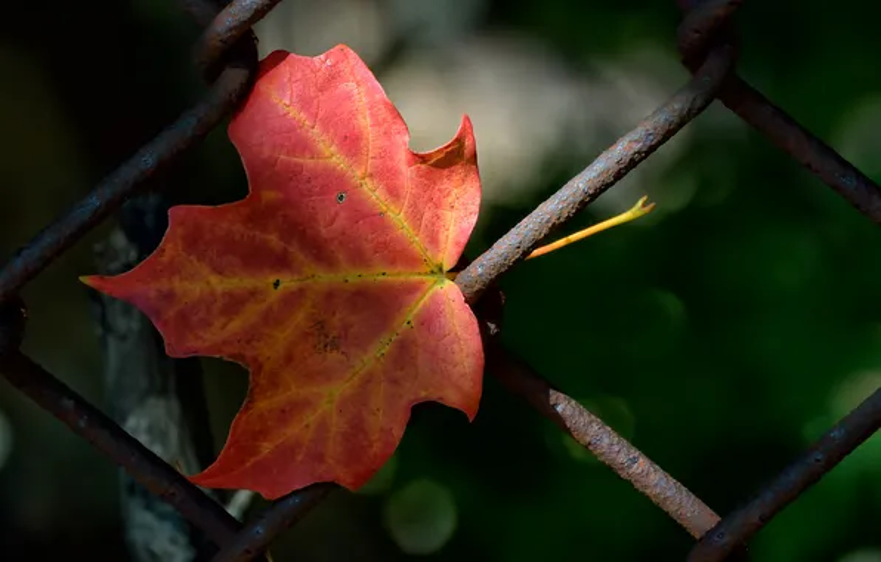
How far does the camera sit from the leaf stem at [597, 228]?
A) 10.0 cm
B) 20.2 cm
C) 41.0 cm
B)
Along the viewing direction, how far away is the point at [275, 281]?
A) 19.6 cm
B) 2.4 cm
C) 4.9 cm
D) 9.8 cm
A)
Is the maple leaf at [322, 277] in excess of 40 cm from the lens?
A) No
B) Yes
A)
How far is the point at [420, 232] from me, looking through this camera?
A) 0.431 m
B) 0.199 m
B)
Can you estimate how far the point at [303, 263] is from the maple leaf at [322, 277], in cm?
0.3 cm
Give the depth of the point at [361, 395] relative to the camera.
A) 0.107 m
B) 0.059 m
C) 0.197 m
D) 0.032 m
C)
